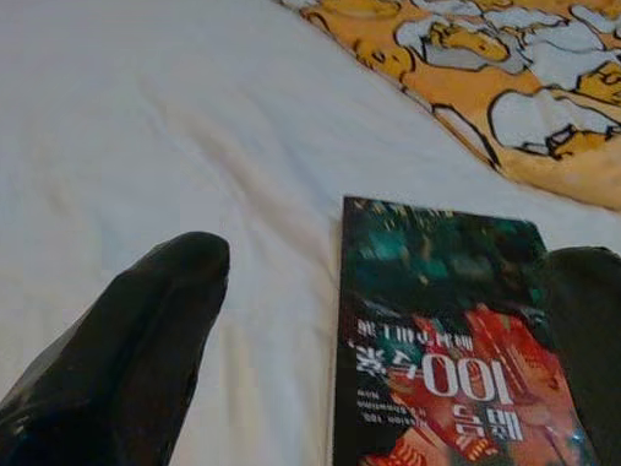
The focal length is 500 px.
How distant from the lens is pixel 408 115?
0.498m

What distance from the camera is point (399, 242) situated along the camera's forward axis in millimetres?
329

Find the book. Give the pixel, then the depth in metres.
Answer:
(447, 369), 0.258 metres

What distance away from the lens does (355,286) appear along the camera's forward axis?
0.972 feet

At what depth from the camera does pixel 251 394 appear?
0.256 meters

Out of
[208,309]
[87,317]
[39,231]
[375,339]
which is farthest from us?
[39,231]

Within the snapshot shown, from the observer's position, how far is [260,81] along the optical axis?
54.7 centimetres

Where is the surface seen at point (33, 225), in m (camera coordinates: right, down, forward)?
(-0.187, -0.006, 0.350)

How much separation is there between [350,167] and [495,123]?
16.4 centimetres

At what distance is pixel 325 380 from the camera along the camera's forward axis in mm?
262

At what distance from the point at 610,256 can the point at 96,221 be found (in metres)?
0.337

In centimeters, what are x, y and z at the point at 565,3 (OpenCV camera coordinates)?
(43.7, -39.4, 81.5)

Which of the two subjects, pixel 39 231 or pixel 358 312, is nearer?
pixel 358 312

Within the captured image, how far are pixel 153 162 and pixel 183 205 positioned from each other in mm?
66

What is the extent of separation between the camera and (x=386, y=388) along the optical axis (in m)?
0.247

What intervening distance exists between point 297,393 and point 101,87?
405 millimetres

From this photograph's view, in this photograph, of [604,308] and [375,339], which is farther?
[375,339]

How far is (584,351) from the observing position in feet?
0.273
